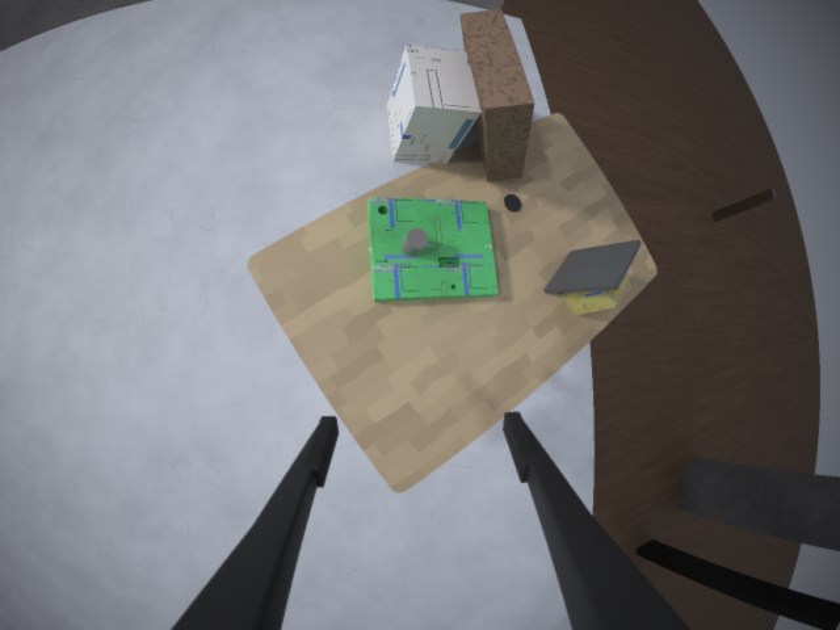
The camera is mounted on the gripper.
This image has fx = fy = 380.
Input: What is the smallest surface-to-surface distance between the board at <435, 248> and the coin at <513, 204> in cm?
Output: 2.9 centimetres
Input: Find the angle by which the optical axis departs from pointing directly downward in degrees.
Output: 17 degrees
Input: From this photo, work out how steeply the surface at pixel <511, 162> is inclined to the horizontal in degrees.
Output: 90 degrees
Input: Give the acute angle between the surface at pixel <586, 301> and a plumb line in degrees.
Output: 0 degrees
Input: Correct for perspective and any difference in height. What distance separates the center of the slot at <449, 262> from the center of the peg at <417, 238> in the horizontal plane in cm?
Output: 3.8 centimetres
